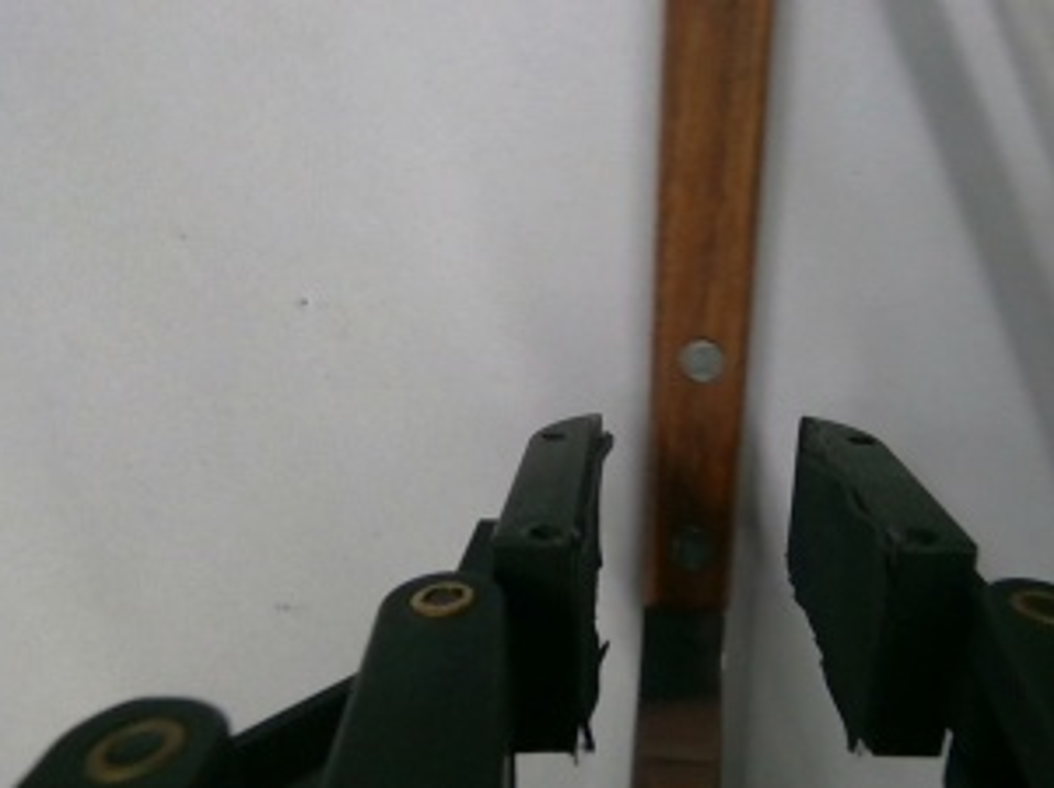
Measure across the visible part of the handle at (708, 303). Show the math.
Physical size ≈ 1.3 cm
Opposite edges: (656, 301), (747, 306)
Size in pixels = √((747 - 656)² + (306 - 301)²) = 91 px
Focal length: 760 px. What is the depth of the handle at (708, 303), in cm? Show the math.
Depth = focal length · physical size / size in pixels = 760 · 1.3 / 91 = 10.9 cm
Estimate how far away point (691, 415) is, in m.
0.100
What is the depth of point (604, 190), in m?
0.116
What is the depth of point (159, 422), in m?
0.119
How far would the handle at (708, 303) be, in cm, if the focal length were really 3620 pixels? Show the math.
Depth = focal length · physical size / size in pixels = 3620 · 1.3 / 91 = 51.7 cm
